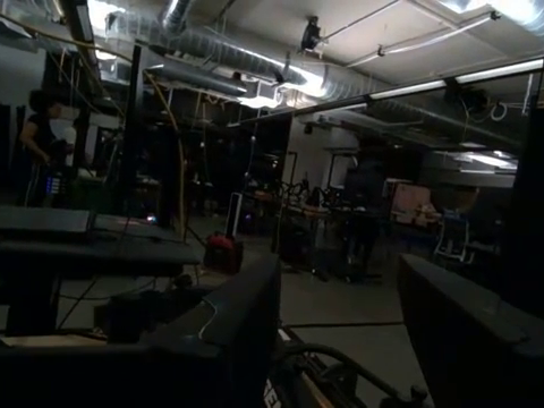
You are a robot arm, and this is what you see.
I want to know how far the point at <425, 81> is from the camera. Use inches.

124.8 inches

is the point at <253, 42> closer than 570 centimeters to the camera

yes

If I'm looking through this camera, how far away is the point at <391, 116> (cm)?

504.0 centimeters

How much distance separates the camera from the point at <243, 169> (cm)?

551.5 centimeters

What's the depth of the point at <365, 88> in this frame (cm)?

456.0 centimeters

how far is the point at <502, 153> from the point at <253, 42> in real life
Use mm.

3641 millimeters

